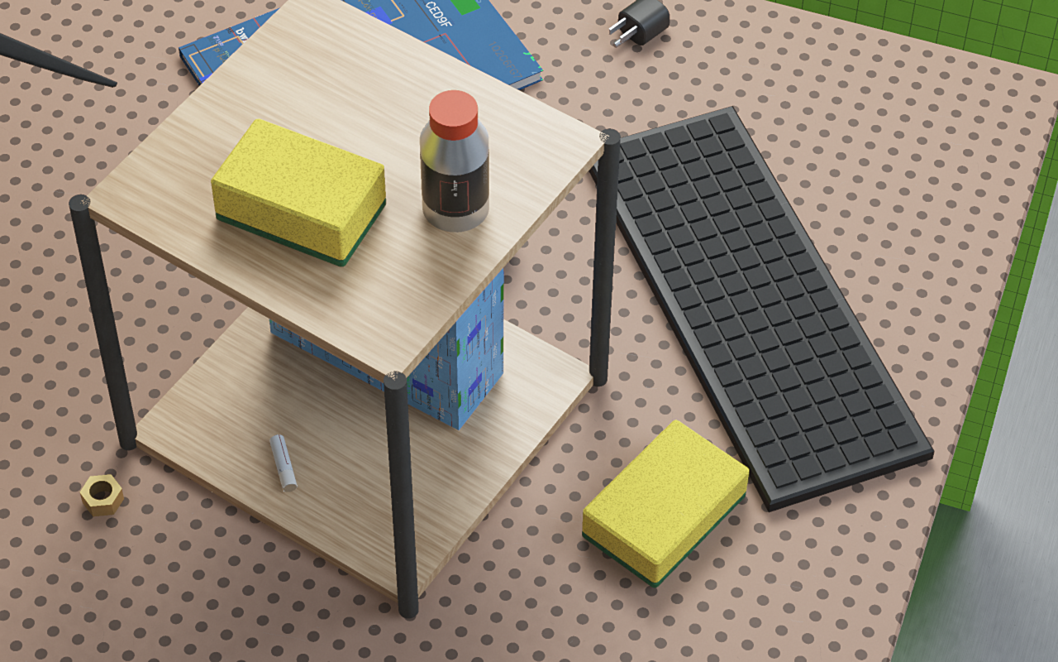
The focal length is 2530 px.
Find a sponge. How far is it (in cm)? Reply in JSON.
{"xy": [664, 503], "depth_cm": 176.4}
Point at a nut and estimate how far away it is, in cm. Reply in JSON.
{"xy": [97, 487], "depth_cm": 180.1}
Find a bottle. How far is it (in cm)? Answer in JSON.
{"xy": [455, 163], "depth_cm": 155.5}
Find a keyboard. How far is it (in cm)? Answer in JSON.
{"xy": [760, 313], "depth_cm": 188.7}
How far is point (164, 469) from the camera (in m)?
1.818
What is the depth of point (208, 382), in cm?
185.2
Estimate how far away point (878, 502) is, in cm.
180.5
